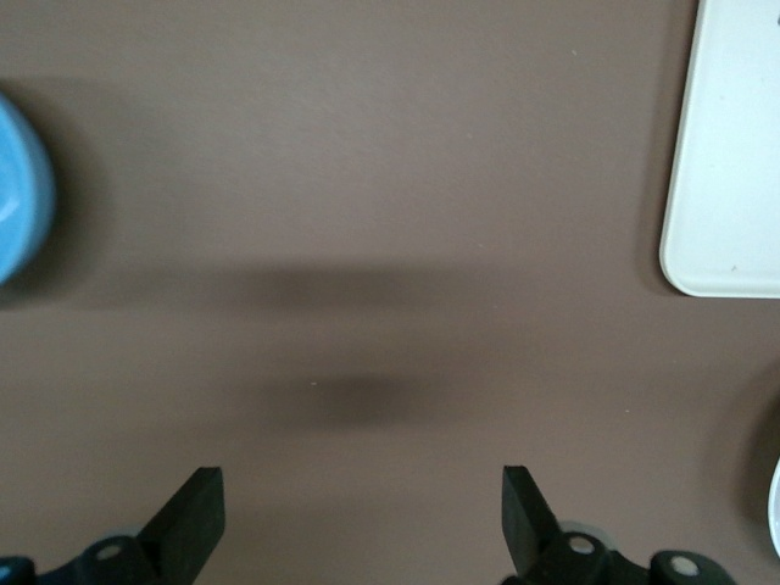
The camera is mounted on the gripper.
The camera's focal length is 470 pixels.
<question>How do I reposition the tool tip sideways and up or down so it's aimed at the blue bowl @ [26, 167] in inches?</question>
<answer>Left: 6.6 inches, up: 4.7 inches</answer>
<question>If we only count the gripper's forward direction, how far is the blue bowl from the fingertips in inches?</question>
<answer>2.8 inches</answer>
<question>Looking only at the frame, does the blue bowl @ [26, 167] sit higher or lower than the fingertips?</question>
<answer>Higher</answer>
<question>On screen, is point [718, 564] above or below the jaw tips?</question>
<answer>Below</answer>
